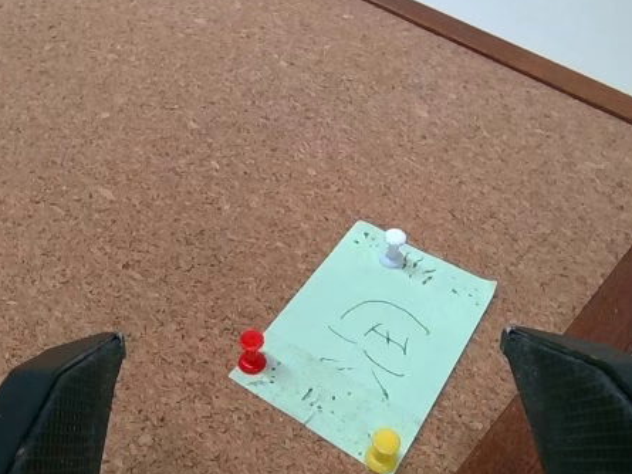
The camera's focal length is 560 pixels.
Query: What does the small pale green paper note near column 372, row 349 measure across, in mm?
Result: approx. 50mm
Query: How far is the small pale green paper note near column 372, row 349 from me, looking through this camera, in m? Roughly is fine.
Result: approx. 0.16m
